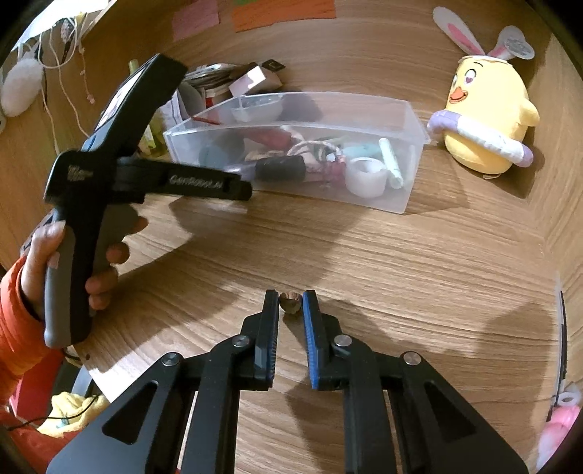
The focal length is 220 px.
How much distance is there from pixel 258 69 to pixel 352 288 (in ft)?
1.219

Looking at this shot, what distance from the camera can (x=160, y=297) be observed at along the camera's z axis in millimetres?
149

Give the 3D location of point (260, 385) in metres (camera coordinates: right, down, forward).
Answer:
(-0.009, 0.046, 0.062)

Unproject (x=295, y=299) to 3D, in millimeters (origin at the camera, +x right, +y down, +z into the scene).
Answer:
(4, 32, 121)

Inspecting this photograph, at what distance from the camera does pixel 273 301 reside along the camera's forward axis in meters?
0.103

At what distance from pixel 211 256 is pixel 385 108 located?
27.4cm

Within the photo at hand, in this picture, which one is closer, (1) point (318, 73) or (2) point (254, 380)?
(2) point (254, 380)

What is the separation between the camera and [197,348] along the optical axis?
0.120 m

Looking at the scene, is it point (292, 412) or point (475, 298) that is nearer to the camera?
point (292, 412)

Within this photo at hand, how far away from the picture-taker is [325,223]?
0.184 meters

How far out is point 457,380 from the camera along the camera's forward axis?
0.271ft

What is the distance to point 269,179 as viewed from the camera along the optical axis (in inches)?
8.29

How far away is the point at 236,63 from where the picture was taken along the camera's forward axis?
353 millimetres

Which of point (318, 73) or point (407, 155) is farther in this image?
point (318, 73)

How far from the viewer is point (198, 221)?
0.207 meters

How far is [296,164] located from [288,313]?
12.2 cm

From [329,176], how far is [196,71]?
353 millimetres
